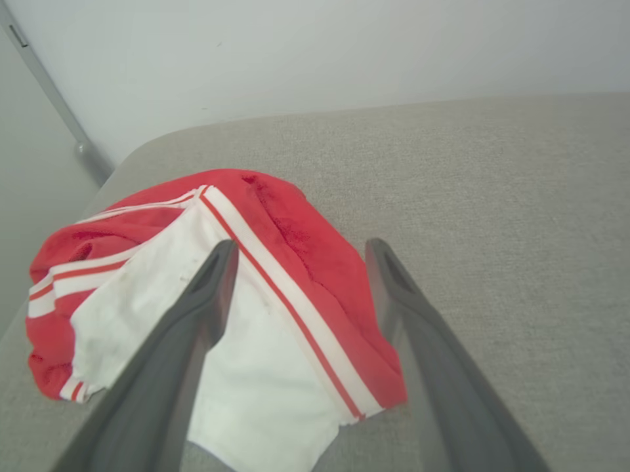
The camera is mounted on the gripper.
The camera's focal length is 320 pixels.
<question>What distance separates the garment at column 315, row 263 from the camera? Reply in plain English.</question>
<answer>The garment at column 315, row 263 is at a depth of 20.4 centimeters.</answer>
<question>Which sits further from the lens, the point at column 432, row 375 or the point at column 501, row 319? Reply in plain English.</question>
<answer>Between the point at column 501, row 319 and the point at column 432, row 375, the more distant from the lens is the point at column 501, row 319.</answer>
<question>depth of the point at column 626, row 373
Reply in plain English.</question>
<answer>The distance between the lens and the point at column 626, row 373 is 16.5 centimeters.</answer>
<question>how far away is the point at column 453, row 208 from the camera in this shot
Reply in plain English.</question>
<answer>In this image, the depth of the point at column 453, row 208 is roughly 25.3 centimeters.</answer>
